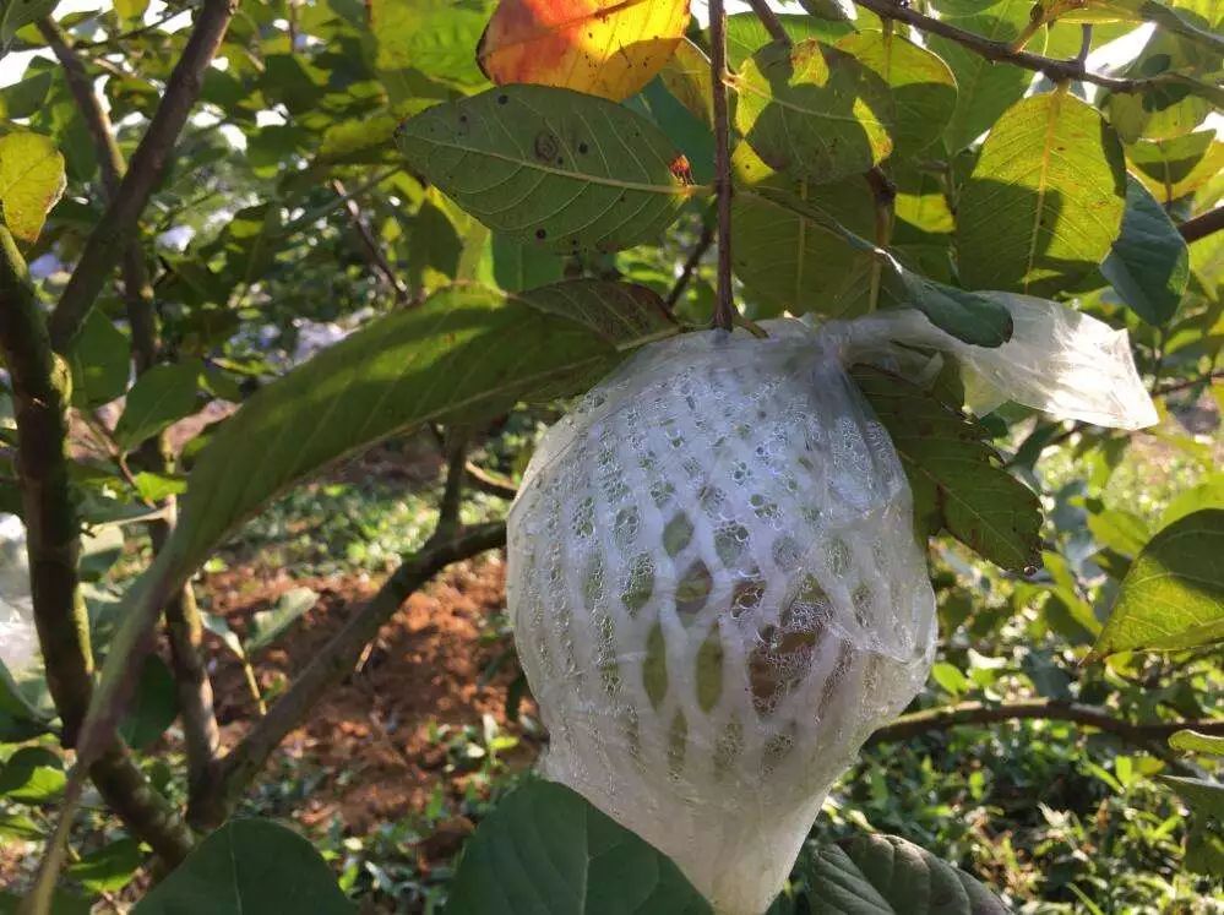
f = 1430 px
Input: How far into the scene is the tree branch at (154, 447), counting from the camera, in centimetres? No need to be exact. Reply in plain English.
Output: The distance between the lens and the tree branch at (154, 447) is 61 cm.
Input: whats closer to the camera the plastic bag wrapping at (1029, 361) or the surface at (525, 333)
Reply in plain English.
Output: For the plastic bag wrapping at (1029, 361) versus the surface at (525, 333), closer to the camera is the surface at (525, 333).
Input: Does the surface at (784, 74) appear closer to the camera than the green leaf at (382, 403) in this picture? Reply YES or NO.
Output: NO.
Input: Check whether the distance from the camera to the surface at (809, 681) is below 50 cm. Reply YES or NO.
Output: YES.
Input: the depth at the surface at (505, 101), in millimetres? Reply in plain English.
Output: The surface at (505, 101) sits 324 mm from the camera.
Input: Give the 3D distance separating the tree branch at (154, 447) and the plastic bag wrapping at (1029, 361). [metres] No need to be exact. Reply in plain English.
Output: From the tree branch at (154, 447) to the plastic bag wrapping at (1029, 361) it is 0.40 m.
